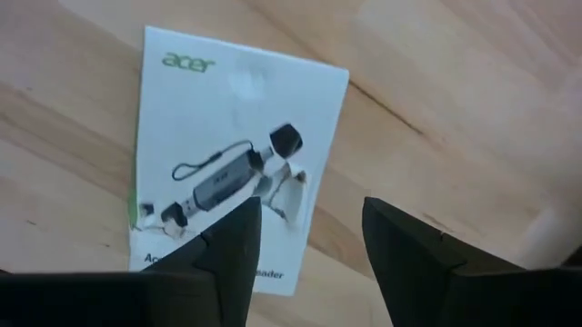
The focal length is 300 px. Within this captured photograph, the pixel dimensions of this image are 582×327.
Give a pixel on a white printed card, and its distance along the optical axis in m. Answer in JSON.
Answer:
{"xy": [231, 149], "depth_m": 0.131}

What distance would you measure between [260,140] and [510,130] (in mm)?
123

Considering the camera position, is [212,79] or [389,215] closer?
[389,215]

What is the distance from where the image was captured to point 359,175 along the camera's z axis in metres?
0.150

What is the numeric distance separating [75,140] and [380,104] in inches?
5.78

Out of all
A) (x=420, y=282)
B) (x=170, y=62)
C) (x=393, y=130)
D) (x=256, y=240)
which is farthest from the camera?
(x=393, y=130)

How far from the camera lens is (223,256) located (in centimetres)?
6.4

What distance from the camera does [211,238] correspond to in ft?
0.238

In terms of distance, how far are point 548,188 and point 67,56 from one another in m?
0.244

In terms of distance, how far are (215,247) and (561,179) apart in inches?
7.11

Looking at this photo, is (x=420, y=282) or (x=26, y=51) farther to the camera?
(x=26, y=51)

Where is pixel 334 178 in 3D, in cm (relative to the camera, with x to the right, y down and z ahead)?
(2.2, 0.8, 15.0)

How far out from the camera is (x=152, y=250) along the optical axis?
0.144 metres

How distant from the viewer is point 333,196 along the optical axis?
15.3 cm

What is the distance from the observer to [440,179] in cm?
15.2

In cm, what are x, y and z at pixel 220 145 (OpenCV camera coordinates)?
(-3.1, -0.8, 13.0)

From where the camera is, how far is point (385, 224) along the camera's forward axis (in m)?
0.087

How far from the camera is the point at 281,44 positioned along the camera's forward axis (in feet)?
0.433
